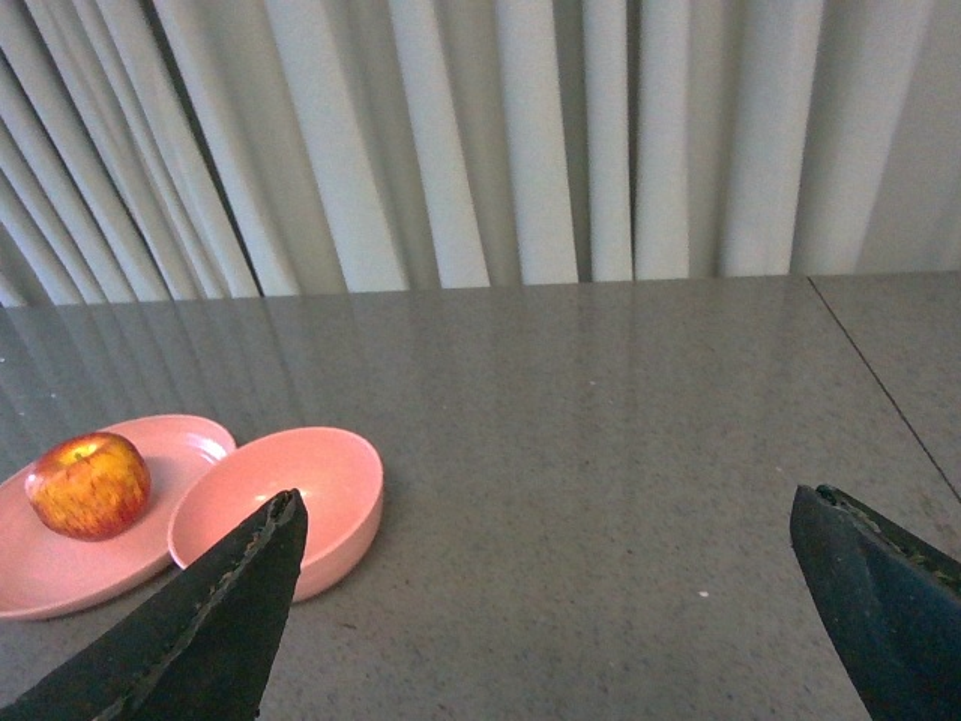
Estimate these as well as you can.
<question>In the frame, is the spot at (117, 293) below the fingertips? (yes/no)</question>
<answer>No.</answer>
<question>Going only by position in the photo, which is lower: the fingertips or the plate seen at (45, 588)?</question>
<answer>The plate seen at (45, 588).</answer>
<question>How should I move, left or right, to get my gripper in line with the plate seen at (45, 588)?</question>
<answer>Left.</answer>
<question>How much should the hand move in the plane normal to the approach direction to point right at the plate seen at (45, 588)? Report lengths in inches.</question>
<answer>12 in left, then 10 in down.</answer>
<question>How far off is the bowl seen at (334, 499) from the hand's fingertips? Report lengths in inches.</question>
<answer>14 in.</answer>
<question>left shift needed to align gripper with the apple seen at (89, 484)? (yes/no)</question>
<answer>Yes.</answer>
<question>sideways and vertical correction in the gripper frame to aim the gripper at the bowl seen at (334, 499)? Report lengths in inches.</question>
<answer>4 in left, then 9 in down.</answer>
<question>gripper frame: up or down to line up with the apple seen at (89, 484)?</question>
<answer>Down.</answer>
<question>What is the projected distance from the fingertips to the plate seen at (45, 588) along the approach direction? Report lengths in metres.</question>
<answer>0.19 m.</answer>
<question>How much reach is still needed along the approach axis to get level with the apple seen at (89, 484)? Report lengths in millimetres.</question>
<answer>227 mm.</answer>
